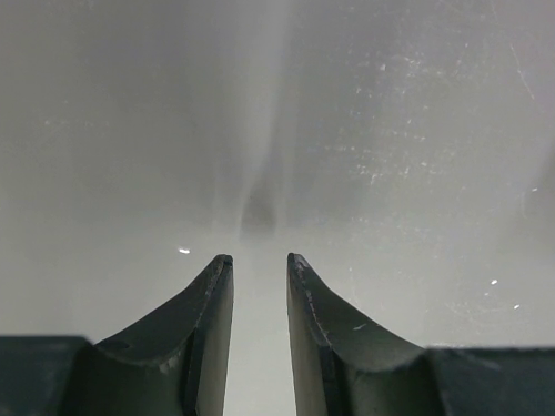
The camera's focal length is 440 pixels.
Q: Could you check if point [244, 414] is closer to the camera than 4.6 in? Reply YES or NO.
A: NO
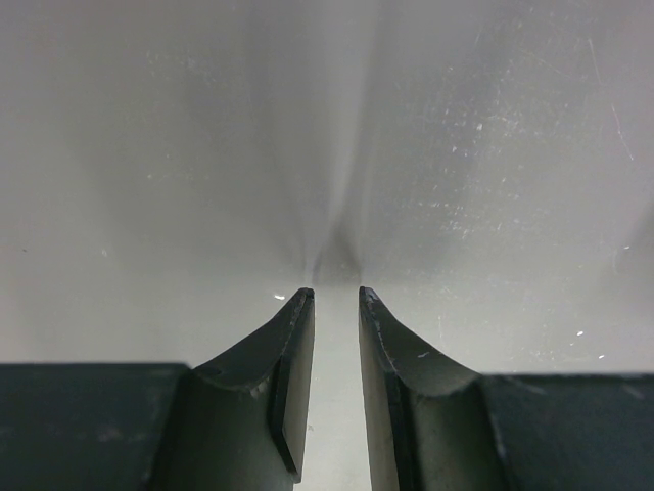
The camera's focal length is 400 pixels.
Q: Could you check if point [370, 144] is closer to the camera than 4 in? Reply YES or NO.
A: NO
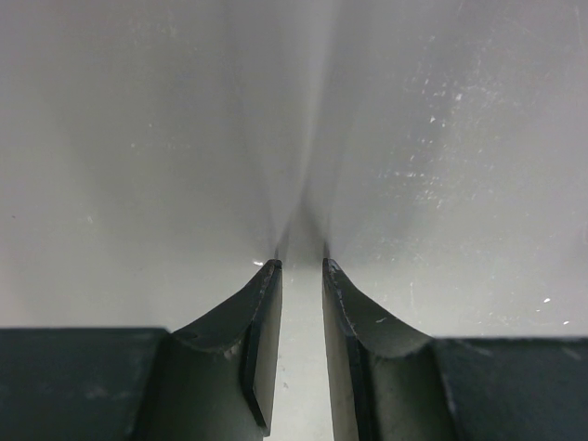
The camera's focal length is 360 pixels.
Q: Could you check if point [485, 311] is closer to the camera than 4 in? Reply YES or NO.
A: NO
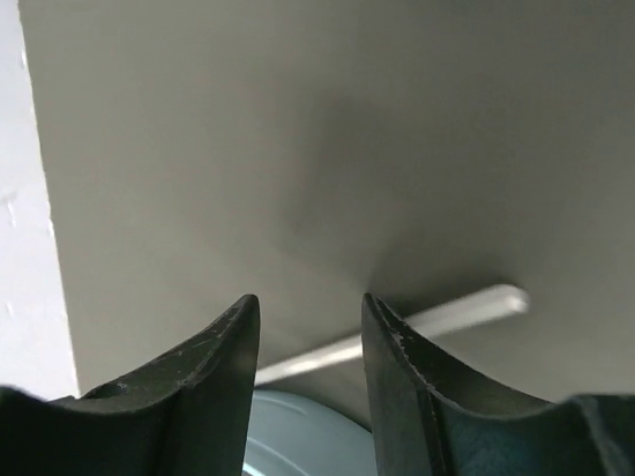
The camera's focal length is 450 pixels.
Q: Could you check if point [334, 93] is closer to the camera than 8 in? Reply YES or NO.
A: YES
